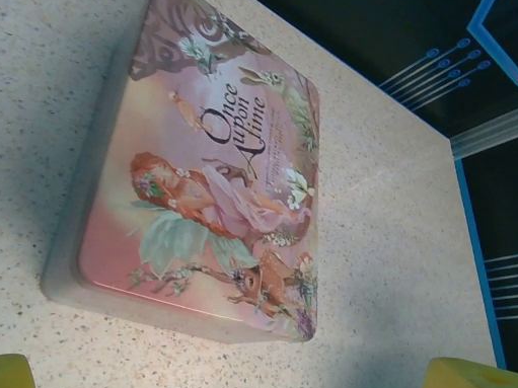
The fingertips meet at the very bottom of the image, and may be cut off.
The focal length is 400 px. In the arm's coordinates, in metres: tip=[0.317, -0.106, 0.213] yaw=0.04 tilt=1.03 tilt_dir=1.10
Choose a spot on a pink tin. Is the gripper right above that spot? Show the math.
Pink tin: at (212, 191)
Spot straight below the gripper: (23, 379)
Error right in the picture: about 0.078 m
Error up in the picture: about 0.118 m
Picture right, in the arm's axes = (cos(yaw), sin(yaw)) = (cos(0.04), sin(0.04)) = (0.999, 0.040)
Picture up, in the arm's axes = (-sin(yaw), cos(yaw)) = (-0.040, 0.999)
Move = error right * picture right + error up * picture up = 0.078 * (0.999, 0.040) + 0.118 * (-0.040, 0.999) = (0.073, 0.121) m
New position = tip + move = (0.317, -0.106) + (0.073, 0.121) = (0.390, 0.015) m
Length of the move = sqrt(0.073^2 + 0.121^2) = 0.141 m
Lined up (within 0.02 m)? 0.141 >= 0.02, so no
